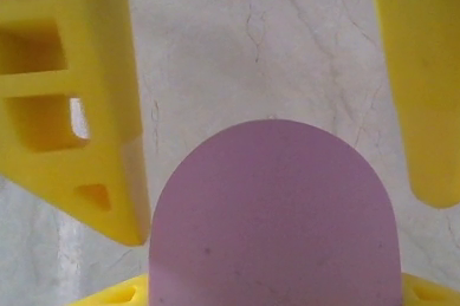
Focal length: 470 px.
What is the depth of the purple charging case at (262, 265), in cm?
7.1
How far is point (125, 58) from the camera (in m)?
0.09
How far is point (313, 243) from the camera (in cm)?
7.1
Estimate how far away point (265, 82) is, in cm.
28.6
